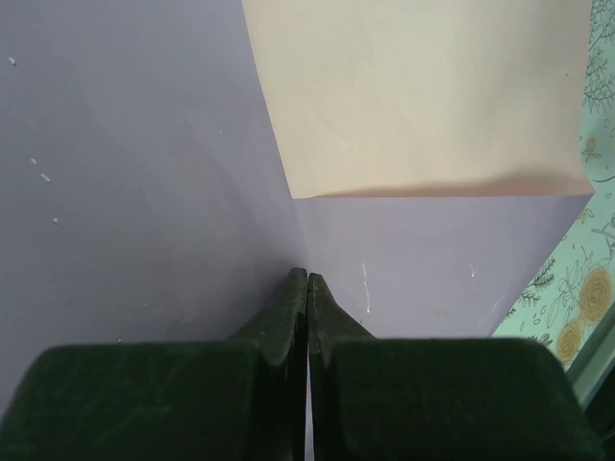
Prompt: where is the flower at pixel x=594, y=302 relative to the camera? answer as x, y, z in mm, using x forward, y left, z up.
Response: (259, -202, -49)

